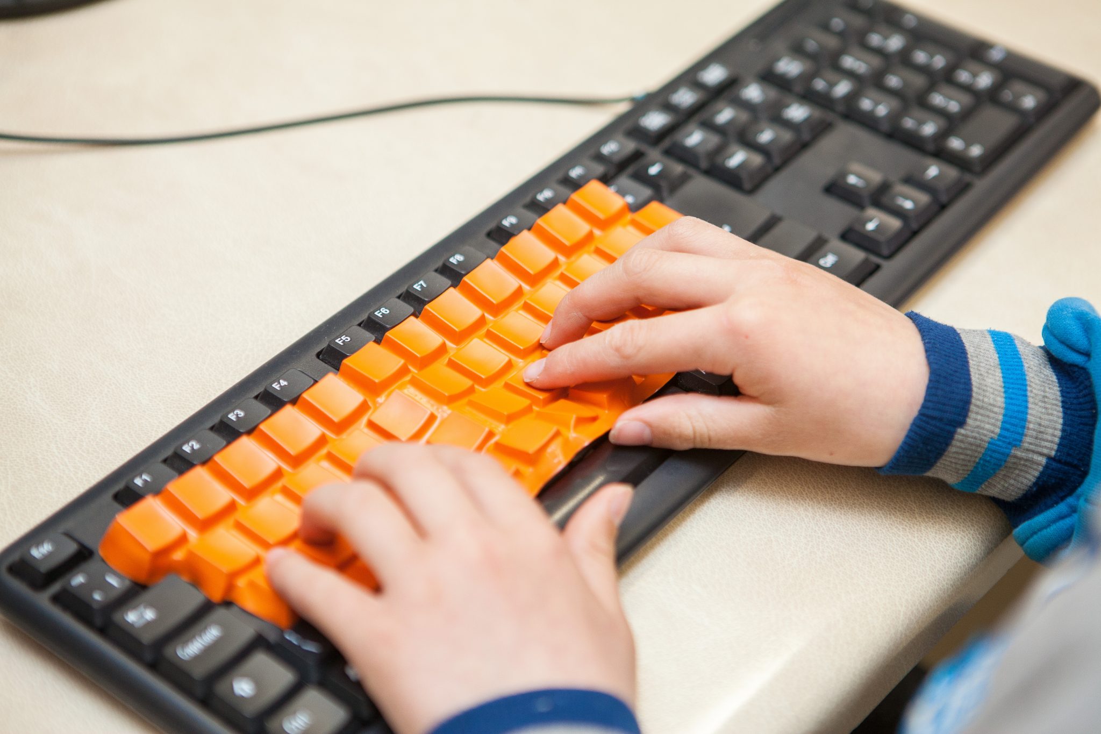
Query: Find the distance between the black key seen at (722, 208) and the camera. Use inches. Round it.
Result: 21 in
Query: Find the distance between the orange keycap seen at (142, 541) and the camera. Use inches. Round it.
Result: 17 in
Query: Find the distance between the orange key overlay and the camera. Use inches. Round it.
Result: 18 in
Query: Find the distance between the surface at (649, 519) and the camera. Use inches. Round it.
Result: 18 in
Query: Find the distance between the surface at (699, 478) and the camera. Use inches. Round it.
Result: 18 in
